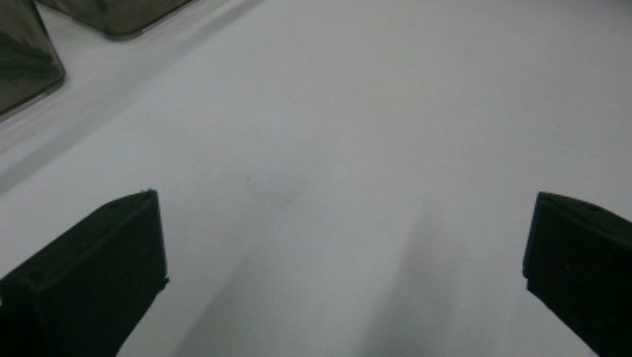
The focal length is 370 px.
Estimate the distance from the camera to the spot at pixel <424, 234>.
[1] 1293 millimetres
[2] 621 millimetres
[3] 299 millimetres
[4] 143 millimetres
Answer:
4
Now determine: the spot at pixel <608, 236> or the spot at pixel <118, 135>, which is farther from the camera?
[1] the spot at pixel <118, 135>
[2] the spot at pixel <608, 236>
Answer:
1
please estimate depth for the spot at pixel <132, 46>
[1] 485 millimetres
[2] 782 millimetres
[3] 187 millimetres
[4] 301 millimetres
Answer:
3
I'd like to know which is nearer the camera: the spot at pixel <113, 301> or the spot at pixel <508, 311>.
[1] the spot at pixel <508, 311>
[2] the spot at pixel <113, 301>
Answer:
2
How far is the spot at pixel <419, 128> from me, looking through this camera?
[1] 180 millimetres
[2] 89 millimetres
[3] 256 millimetres
[4] 126 millimetres
Answer:
1
